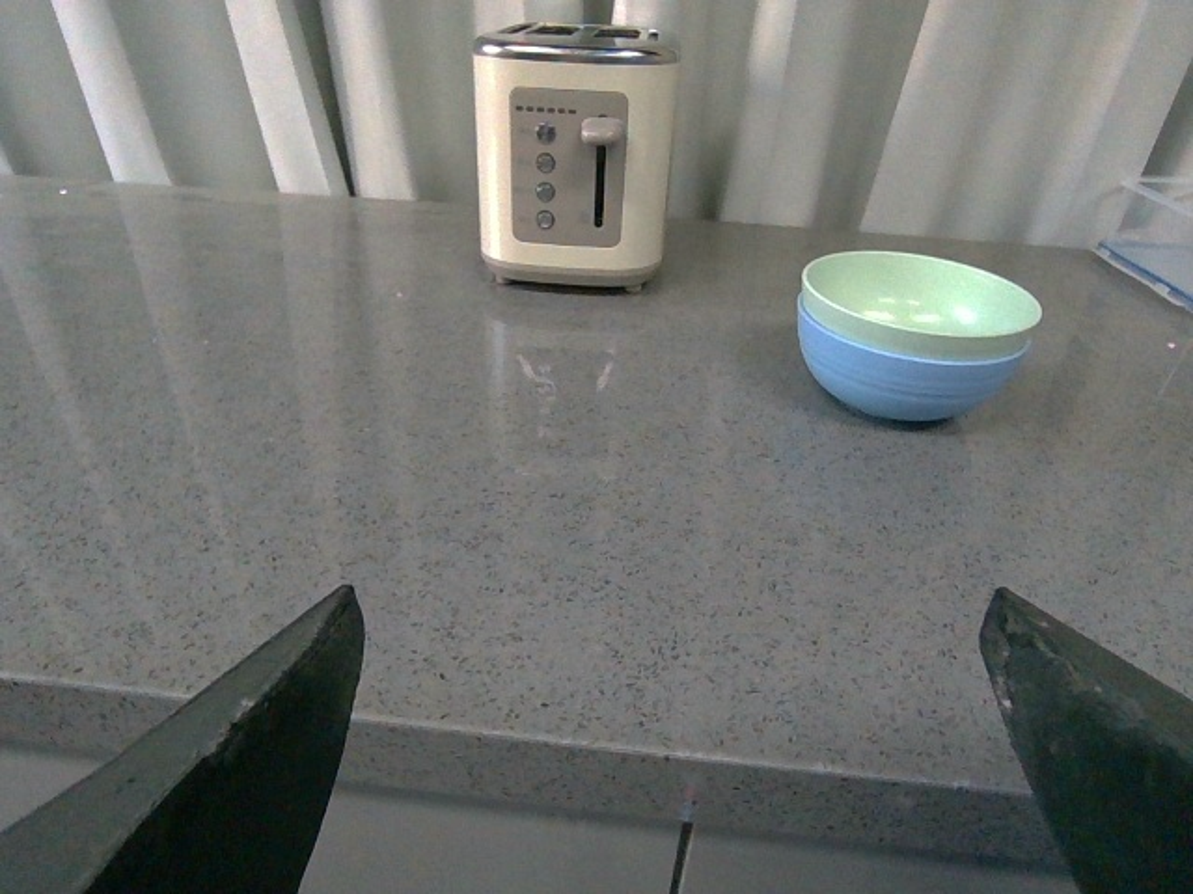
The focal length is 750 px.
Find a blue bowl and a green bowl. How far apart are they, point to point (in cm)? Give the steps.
Blue bowl: at (880, 382), depth: about 41.4 cm
Green bowl: at (918, 306), depth: about 49.9 cm
Difference across the image: about 8.4 cm
Depth difference = 49.9 - 41.4 = 8.5 cm
Total distance = sqrt(difference across the image^2 + depth difference^2) = sqrt(8.4^2 + 8.5^2) = 12.0 cm
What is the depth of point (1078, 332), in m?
0.589
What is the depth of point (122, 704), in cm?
26.8
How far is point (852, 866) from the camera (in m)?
0.264
